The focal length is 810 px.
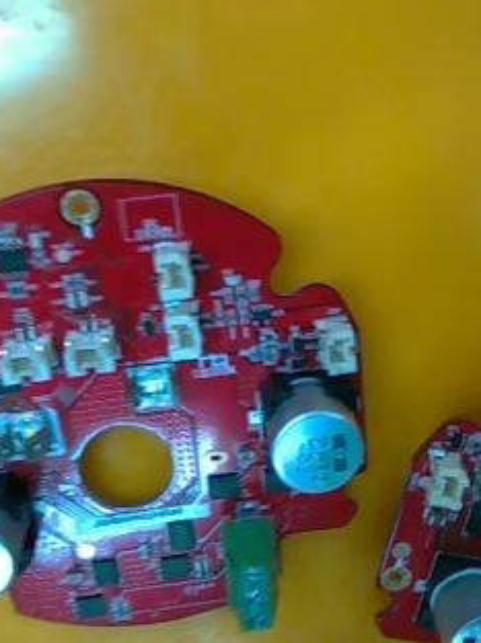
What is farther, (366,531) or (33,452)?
(366,531)

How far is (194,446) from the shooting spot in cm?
15.3

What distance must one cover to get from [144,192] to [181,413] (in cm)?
4.2

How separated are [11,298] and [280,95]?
0.061 meters

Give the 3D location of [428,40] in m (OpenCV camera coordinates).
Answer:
(0.035, -0.052, 0.148)

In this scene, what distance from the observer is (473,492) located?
6.10 inches

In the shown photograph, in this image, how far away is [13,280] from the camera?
14.0cm

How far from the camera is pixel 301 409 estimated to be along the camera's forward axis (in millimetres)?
137

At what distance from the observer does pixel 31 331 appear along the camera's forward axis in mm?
143

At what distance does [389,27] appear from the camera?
147 mm

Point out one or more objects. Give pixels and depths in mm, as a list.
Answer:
- round red circuit board (122, 430): 157 mm

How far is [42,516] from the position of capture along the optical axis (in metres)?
0.156

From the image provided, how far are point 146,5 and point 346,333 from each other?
6.8 cm

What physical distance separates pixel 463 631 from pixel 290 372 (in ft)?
0.191

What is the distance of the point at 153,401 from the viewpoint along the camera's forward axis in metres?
0.148

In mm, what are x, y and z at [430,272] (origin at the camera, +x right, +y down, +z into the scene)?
(37, -10, 157)
